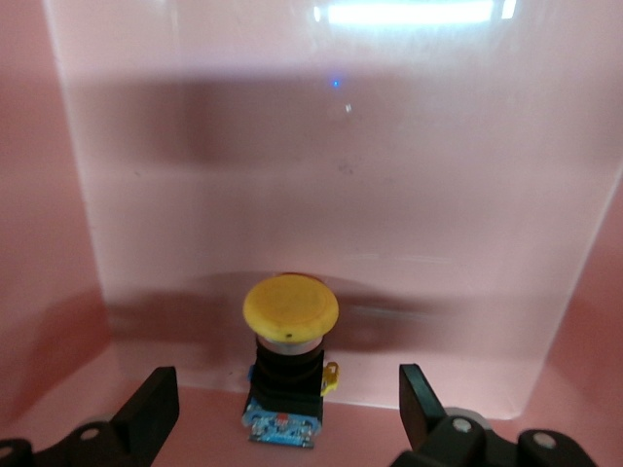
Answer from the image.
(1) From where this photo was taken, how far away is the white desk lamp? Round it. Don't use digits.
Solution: not in the image
